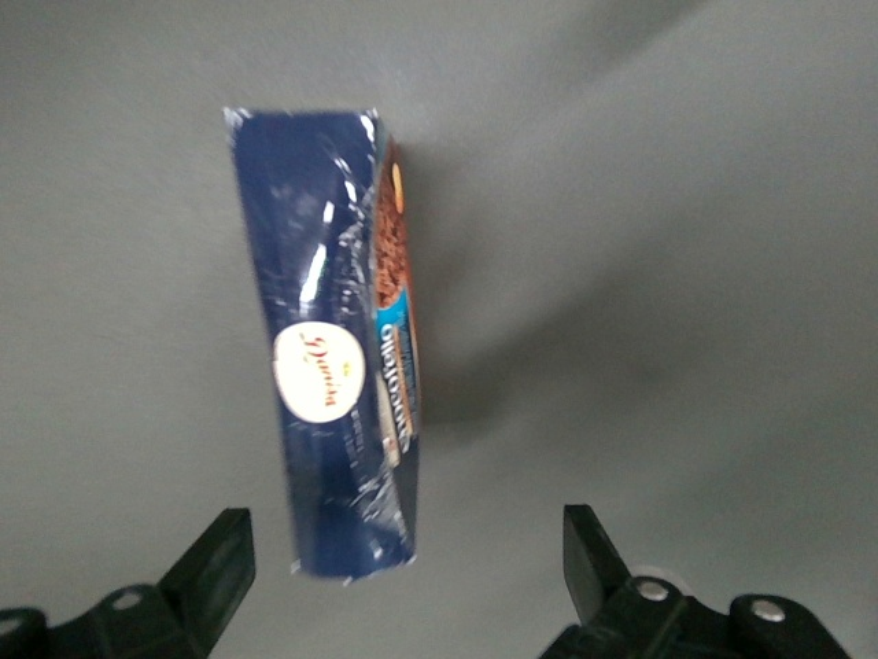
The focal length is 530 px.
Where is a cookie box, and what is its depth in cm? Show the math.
Position in the image: (329, 398)
Edge pixels: (308, 114), (382, 569)
Apparent size = sqrt((382 - 308)^2 + (569 - 114)^2) = 461 px
Actual size ≈ 12.3 cm
Distance = focal length * actual size / apparent size = 530 * 12.3 / 461 = 14.1 cm
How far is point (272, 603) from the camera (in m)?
0.296
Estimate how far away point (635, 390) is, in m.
0.274
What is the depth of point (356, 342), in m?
0.137
